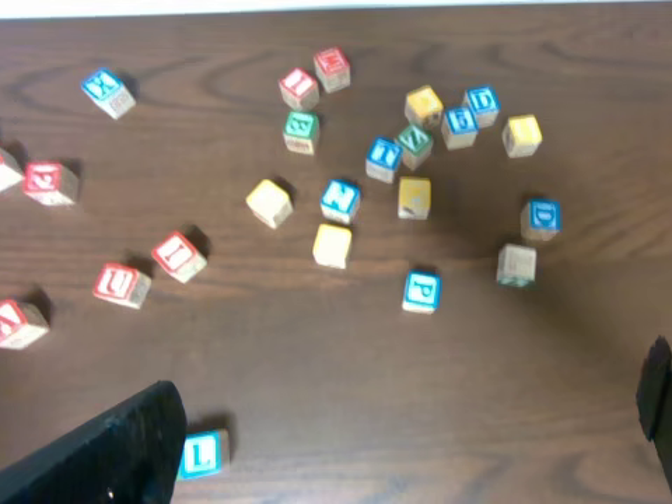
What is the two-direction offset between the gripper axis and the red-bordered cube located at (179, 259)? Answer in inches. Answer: 8.1 inches left, then 4.2 inches down.
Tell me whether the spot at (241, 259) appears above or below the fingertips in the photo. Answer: Above.
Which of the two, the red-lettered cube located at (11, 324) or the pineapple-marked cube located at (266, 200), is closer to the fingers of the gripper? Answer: The pineapple-marked cube.
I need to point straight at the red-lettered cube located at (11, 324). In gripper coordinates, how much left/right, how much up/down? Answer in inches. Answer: 13.2 inches left, then 5.7 inches down.
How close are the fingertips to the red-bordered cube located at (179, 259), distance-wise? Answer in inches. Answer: 14.8 inches.
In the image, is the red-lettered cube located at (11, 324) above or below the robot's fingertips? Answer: Above.
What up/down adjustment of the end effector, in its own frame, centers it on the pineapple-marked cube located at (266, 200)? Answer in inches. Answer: 2.6 inches down.
